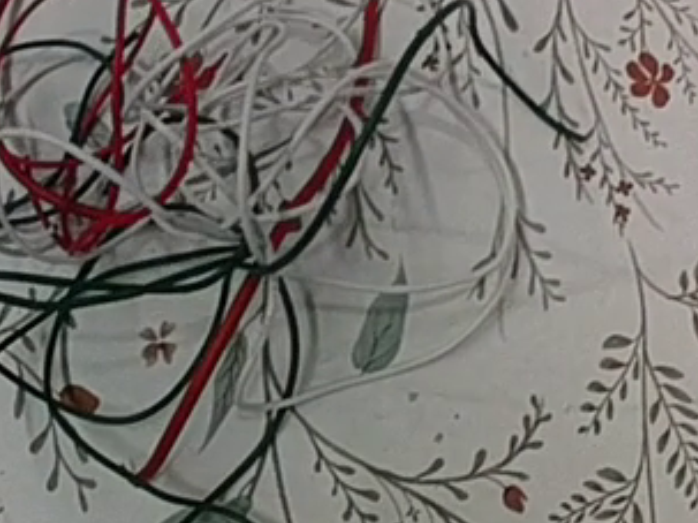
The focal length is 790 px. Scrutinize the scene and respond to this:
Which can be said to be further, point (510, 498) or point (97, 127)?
point (97, 127)

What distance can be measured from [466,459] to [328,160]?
0.079 m

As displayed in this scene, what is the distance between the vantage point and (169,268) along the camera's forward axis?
19.1 cm

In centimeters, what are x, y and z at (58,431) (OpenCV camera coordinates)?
(-7.3, 4.3, 18.6)

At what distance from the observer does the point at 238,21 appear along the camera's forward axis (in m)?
0.202

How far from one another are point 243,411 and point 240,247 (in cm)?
4.0

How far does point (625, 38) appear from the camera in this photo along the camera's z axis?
19.3 centimetres

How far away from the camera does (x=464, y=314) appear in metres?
0.184

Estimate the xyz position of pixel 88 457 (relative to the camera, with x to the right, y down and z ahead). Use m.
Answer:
(-0.065, 0.049, 0.185)

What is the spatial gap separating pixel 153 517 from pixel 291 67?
0.389 ft

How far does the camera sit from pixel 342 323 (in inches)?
7.32

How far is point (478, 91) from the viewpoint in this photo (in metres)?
0.194

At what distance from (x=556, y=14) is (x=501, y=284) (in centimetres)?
7.4

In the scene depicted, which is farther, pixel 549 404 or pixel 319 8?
pixel 319 8

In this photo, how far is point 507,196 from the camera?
188 mm

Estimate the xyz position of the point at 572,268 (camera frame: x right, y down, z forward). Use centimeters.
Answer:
(5.4, 0.2, 18.4)

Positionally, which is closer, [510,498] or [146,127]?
[510,498]

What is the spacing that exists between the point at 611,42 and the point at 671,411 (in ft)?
0.311

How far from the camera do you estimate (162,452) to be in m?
0.169

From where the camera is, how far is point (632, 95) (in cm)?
19.0

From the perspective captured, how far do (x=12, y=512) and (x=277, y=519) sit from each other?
0.231ft
